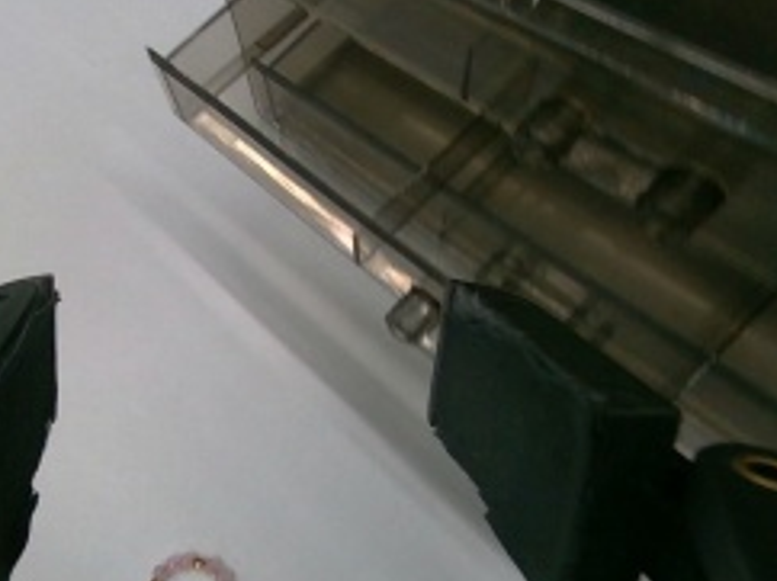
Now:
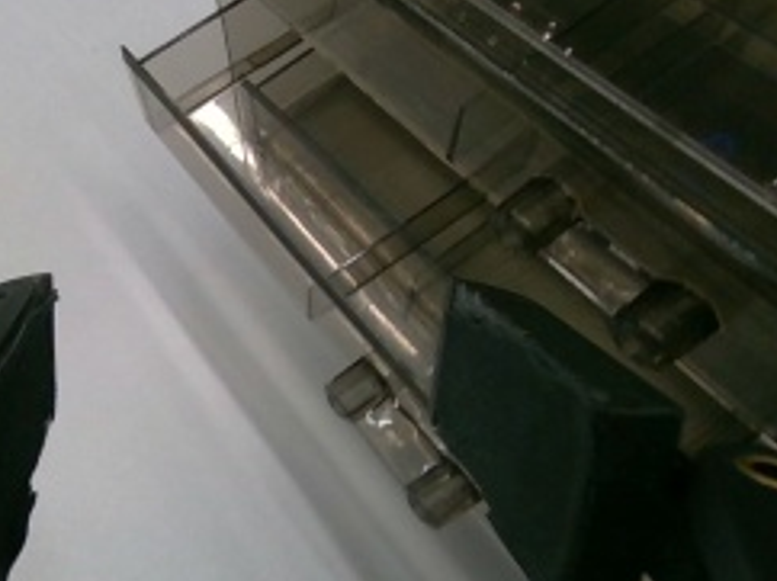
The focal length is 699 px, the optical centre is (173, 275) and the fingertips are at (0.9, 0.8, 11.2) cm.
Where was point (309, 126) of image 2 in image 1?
[323, 94]
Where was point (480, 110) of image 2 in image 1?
[486, 49]
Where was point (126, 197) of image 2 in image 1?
[161, 188]
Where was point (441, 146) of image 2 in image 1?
[454, 87]
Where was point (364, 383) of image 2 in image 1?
[419, 309]
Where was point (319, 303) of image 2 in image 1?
[364, 248]
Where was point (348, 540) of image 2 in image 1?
[421, 461]
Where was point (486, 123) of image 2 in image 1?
[493, 60]
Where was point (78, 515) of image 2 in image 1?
[168, 481]
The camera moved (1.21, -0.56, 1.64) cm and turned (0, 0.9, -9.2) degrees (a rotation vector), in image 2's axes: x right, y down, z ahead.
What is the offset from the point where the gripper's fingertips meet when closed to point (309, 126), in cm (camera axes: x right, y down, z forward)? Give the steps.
Same point in image 1: (323, 94)
Lens distortion: small
With the camera's turn undone = (323, 94) rotated by (0, -0.9, 9.2) degrees = (338, 120)
Disparity in x = 338 - 309 = 29 px
Pixels from centre = 338 - 173 = 165 px
Depth = (focal length × move right - pixels from centre × move ahead) / disparity = (699 × 1.21 - 165 × 1.64) / 29 = (845.79 - 270.6) / 29 = 575.19 / 29 = 19.8 cm
Right of the camera = (x - centre x) × depth / focal length = (309 - 173) × 19.8 / 699 = 3.9 cm
Down from the camera = (y - centre y) × depth / focal length = (126 - 275) × 19.8 / 699 = -4.2 cm
From the fingertips = (right, down, depth) - fingertips = (3.9, -4.2, 19.8) - (0.9, 0.8, 11.2) = (3.0, -5.0, 8.6) cm
Between the fingers? no
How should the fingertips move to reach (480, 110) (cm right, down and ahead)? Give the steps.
Same point in image 1: (486, 49)
Lens distortion: small
With the camera's turn undone = (486, 49) rotated by (0, -0.9, 9.2) degrees = (505, 102)
Disparity in x = 505 - 480 = 25 px
Pixels from centre = 505 - 173 = 332 px
Depth = (focal length × move right - pixels from centre × move ahead) / disparity = (699 × 1.21 - 332 × 1.64) / 25 = (845.79 - 544.48) / 25 = 301.31 / 25 = 12.1 cm
Right of the camera = (x - centre x) × depth / focal length = (480 - 173) × 12.1 / 699 = 5.3 cm
Down from the camera = (y - centre y) × depth / focal length = (110 - 275) × 12.1 / 699 = -2.9 cm
From the fingertips = (right, down, depth) - fingertips = (5.3, -2.9, 12.1) - (0.9, 0.8, 11.2) = (4.4, -3.7, 0.9) cm
Between the fingers? no
